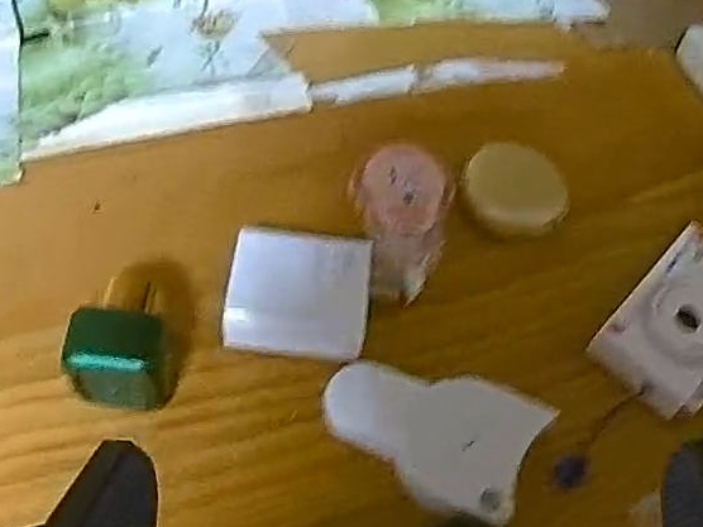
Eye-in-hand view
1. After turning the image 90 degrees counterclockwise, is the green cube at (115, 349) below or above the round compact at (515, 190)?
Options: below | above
below
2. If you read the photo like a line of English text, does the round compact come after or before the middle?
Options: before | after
after
